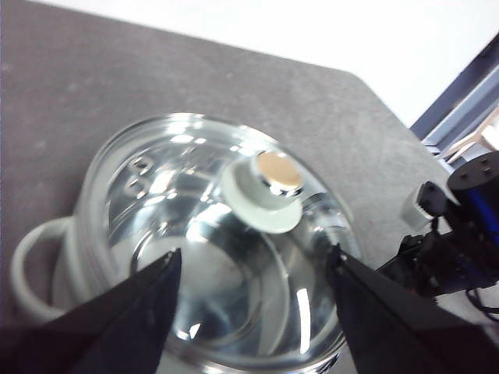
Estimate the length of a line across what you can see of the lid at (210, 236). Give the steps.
Actual span ≈ 23.4 cm
Edge pixels: (104, 146), (339, 345)
Apparent span = sqrt((339 - 104)^2 + (345 - 146)^2) = 308 px
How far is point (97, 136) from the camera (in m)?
0.468
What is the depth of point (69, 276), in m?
0.226
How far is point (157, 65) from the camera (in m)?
0.637
